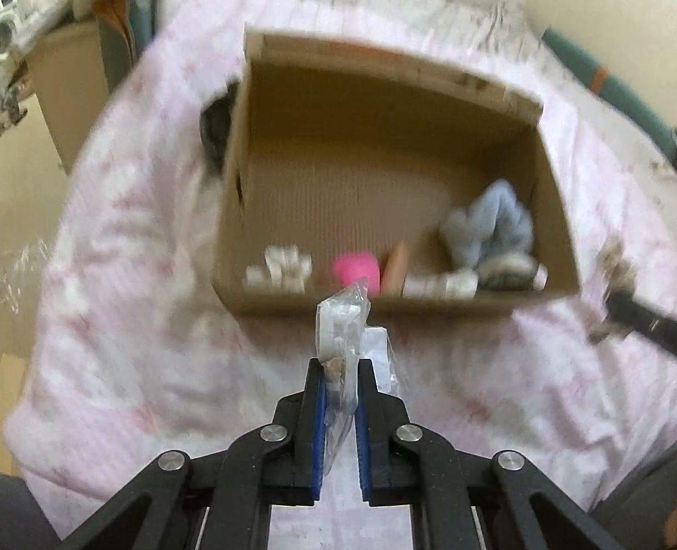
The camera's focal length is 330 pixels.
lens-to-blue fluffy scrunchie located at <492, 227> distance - 10.8 in
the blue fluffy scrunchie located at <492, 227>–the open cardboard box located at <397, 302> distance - 5.1 in
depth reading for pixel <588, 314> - 12.3 in
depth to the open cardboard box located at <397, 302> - 8.6 in
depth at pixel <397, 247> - 11.8 in
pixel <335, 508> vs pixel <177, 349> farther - pixel <177, 349>
